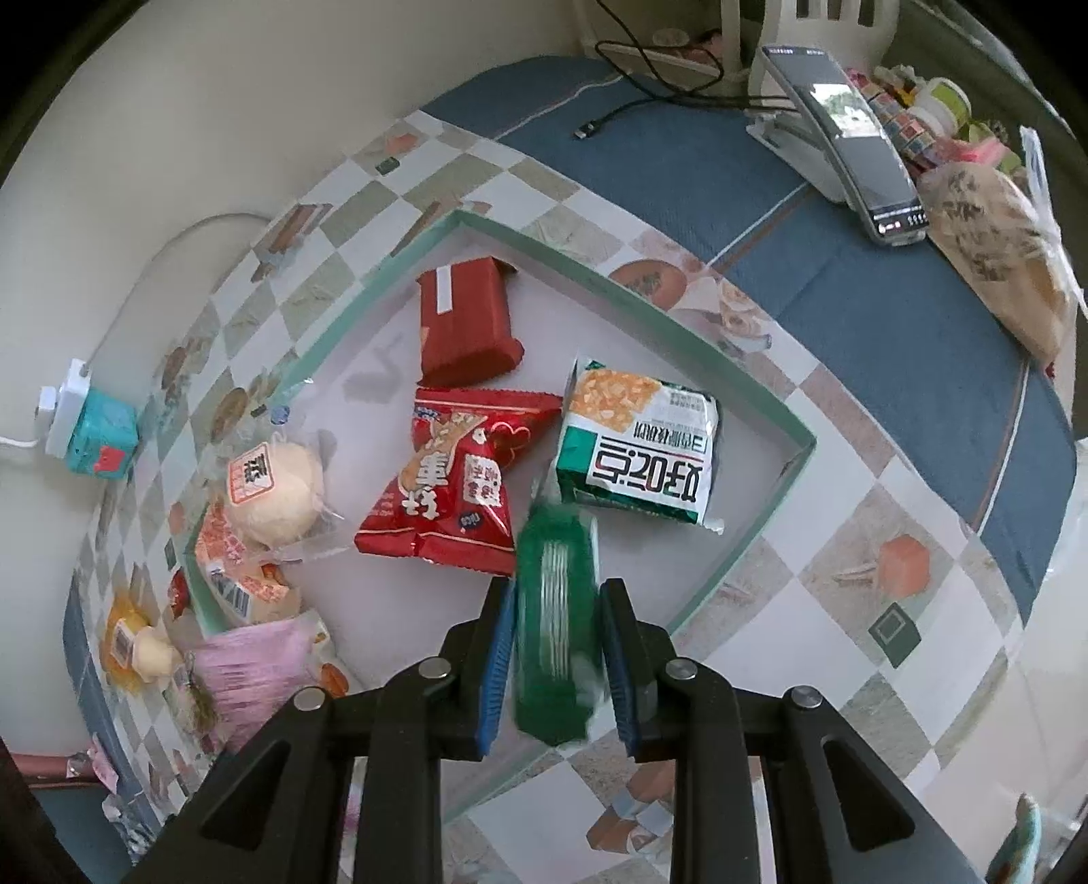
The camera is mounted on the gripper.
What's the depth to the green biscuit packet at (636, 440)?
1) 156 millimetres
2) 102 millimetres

1

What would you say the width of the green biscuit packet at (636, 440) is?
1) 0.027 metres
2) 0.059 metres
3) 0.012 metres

2

